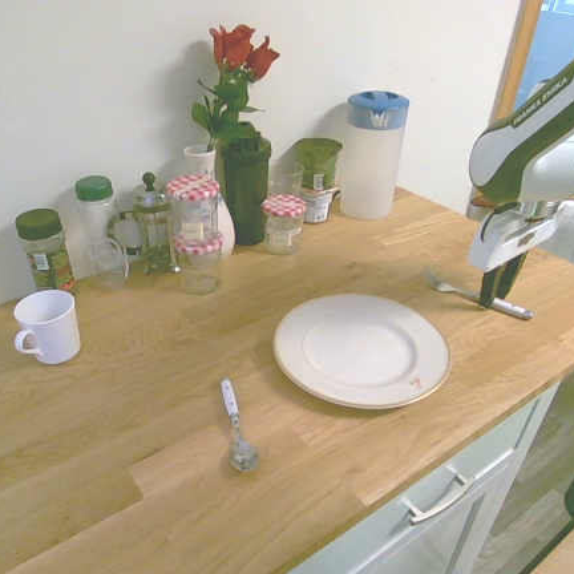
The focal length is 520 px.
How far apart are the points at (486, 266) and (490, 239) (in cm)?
4.1
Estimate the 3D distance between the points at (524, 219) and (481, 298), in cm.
15.1
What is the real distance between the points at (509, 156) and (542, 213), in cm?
19.2
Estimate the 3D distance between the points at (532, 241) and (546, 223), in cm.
3.7
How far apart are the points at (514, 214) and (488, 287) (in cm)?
13.0
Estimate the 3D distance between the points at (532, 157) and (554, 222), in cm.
30.8
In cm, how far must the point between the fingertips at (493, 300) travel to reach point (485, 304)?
3.0
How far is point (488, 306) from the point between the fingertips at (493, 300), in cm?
3.1
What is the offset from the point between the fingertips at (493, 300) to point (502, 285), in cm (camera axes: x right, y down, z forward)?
1.5, -2.7, -0.1
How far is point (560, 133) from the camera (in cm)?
52.6
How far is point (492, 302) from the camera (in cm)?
84.6
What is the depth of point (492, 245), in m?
0.734
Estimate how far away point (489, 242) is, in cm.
73.5
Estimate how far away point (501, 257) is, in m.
0.768
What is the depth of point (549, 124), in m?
0.527
